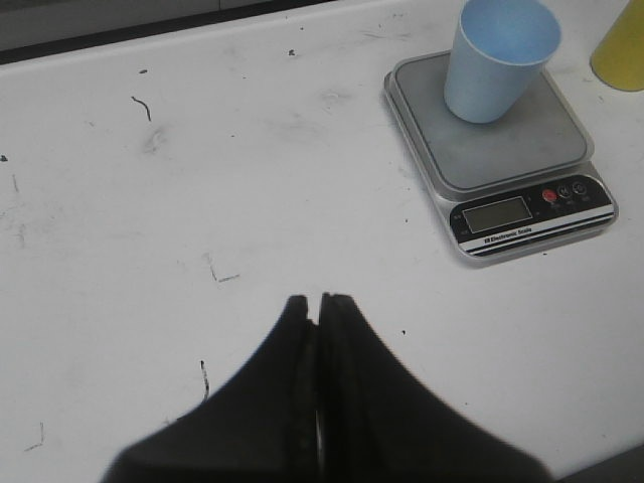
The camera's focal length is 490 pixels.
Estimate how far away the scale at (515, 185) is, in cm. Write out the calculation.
Real span ~ 14.7 cm
Edge pixels: (425, 181), (574, 114)
Span in the image = sqrt((574 - 425)**2 + (181 - 114)**2) = 163 px
Distance = focal length * real span / span in the image = 490 * 14.7 / 163 = 44.2 cm
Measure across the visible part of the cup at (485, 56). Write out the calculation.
Real span ~ 6.4 cm
Edge pixels: (452, 49), (540, 69)
Span in the image = sqrt((540 - 452)**2 + (69 - 49)**2) = 90 px
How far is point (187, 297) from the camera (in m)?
0.383
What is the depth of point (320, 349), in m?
0.111
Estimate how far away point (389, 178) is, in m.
0.441
